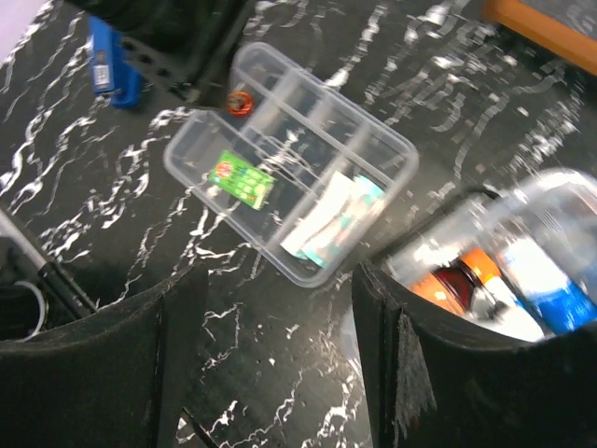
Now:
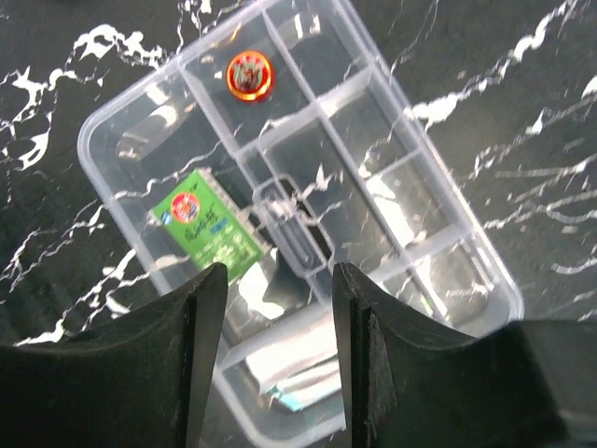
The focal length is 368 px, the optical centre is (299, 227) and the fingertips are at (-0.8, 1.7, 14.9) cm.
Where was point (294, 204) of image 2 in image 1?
[283, 154]
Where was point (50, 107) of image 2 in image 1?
[146, 159]
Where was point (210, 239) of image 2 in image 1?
[241, 179]
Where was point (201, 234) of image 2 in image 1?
[236, 179]
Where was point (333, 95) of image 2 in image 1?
[283, 93]
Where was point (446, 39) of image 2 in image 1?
[330, 47]
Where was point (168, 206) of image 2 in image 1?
[215, 173]
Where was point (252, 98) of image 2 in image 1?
[243, 112]
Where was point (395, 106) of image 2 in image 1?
[316, 85]
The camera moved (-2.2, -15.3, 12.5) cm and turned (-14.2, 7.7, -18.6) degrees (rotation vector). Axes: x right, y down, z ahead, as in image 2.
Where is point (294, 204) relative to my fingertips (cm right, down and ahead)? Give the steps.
Match in image 1: (283, 154)
Lens distortion: small
Corrected for the turn = (283, 154) rotated by (14.2, -7.7, 18.6) degrees = (272, 42)
Parallax in y = 42 − 204 = -162 px
Pixels from centre = 42 − 227 = -185 px
Depth = (focal length × move down − pixels from centre × move ahead) / parallax = (368 × (-15.3) − (-185) × 12.5) / (-162) = (-5630.4 − (-2312.5)) / (-162) = -3317.9 / (-162) = 20.5 cm
Right of the camera = (x − centre x) × depth / focal length = (294 − 299) × 20.5 / 368 = -0.3 cm
Down from the camera = (y − centre y) × depth / focal length = (204 − 227) × 20.5 / 368 = -1.3 cm
From the fingertips = (right, down, depth) − fingertips = (-0.3, -1.3, 20.5) − (-0.8, 1.7, 14.9) = (0.5, -3.0, 5.6) cm
If I closed now, would that point be between the fingertips? no
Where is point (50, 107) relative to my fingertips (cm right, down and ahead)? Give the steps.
Match in image 1: (146, 159)
Lens distortion: small
Corrected for the turn = (146, 159) rotated by (14.2, -7.7, 18.6) degrees = (117, -14)
Parallax in y = -14 − 107 = -121 px
Pixels from centre = -14 − 227 = -241 px
Depth = (focal length × move down − pixels from centre × move ahead) / parallax = (368 × (-15.3) − (-241) × 12.5) / (-121) = (-5630.4 − (-3012.5)) / (-121) = -2617.9 / (-121) = 21.6 cm
Right of the camera ≈ -14.8 cm
Down from the camera ≈ -7.2 cm
From the fingertips = (right, down, depth) − fingertips = (-14.8, -7.2, 21.6) − (-0.8, 1.7, 14.9) = (-14.0, -8.9, 6.7) cm
If I closed now, would that point be between the fingertips? no
